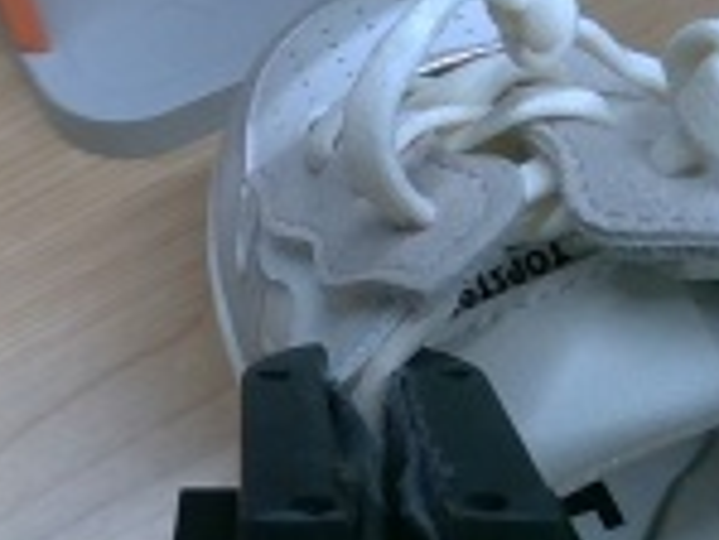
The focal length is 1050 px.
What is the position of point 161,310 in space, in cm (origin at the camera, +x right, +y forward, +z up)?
(-4.1, 21.3, -0.9)

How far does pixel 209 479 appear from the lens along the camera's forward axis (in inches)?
7.64

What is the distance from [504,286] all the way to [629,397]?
0.02 metres

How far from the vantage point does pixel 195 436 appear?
0.652 feet

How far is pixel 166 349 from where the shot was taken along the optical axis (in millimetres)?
209

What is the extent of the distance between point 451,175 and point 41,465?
10.9 cm

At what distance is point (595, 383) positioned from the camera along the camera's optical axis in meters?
0.12

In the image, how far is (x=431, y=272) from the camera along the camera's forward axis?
117 millimetres

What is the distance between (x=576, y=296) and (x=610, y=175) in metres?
0.01

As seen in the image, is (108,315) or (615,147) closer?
(615,147)

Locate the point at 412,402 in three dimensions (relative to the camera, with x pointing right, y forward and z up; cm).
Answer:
(0.5, 9.7, -1.2)

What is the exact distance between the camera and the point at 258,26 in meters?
0.25

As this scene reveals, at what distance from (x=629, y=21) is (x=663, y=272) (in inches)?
6.49

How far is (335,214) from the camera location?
5.35 inches

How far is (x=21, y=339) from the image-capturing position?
0.21 metres

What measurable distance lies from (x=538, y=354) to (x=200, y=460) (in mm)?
93

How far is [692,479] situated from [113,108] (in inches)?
5.59

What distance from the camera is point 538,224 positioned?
119mm

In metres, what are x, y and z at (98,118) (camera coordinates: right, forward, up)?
(-0.057, 0.225, 0.032)
